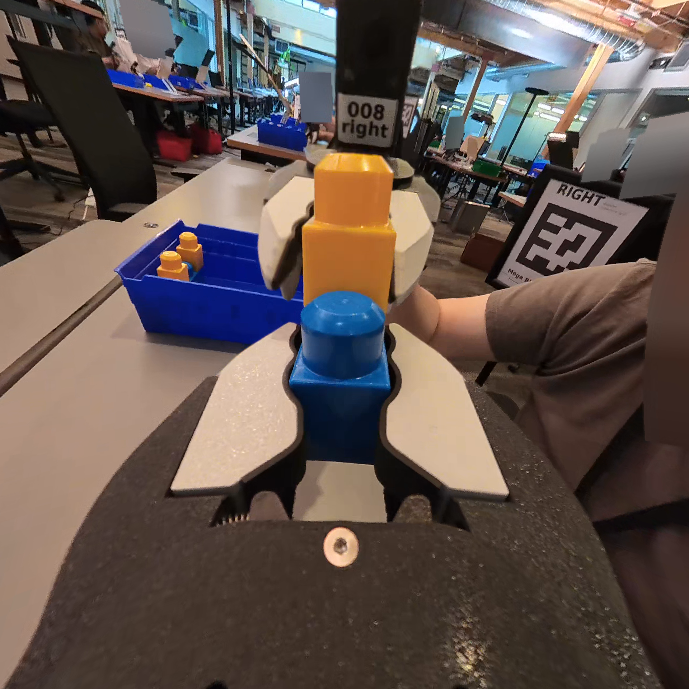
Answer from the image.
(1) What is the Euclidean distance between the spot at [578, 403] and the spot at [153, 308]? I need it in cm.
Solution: 55.6
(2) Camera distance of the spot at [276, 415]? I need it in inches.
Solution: 3.1
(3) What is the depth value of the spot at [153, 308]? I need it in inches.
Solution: 15.7
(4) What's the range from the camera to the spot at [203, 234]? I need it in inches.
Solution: 21.0
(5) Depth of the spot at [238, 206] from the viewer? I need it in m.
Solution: 1.026
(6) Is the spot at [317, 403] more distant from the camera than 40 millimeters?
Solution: Yes.
